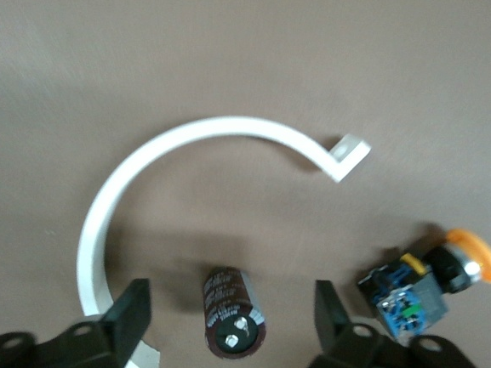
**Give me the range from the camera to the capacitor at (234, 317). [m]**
0.150 metres

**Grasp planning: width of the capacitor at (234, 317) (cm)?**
2.7 centimetres

